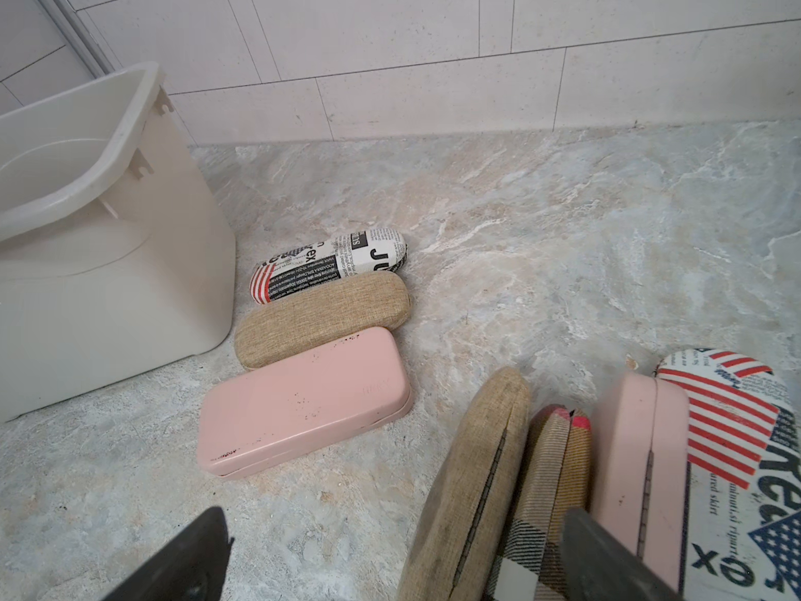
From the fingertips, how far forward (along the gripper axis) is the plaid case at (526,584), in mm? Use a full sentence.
For the fingertips to be even with the plaid case at (526,584), the arm must advance 28 mm.

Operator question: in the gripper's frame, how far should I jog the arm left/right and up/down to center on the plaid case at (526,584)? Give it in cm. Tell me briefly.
Move 6.0 cm right and 7.6 cm down.

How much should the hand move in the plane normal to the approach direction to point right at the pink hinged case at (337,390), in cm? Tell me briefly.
Move the gripper 4.0 cm left and 7.0 cm down.

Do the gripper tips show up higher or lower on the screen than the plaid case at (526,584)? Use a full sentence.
In the picture, the gripper tips appear higher than the plaid case at (526,584).

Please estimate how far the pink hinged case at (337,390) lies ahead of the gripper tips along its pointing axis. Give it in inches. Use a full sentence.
Only counting the approach direction, the pink hinged case at (337,390) is forward of the fingertip plane by 5.9 in.

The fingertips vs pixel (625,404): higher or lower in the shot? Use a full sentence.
The fingertips are lower in the shot.

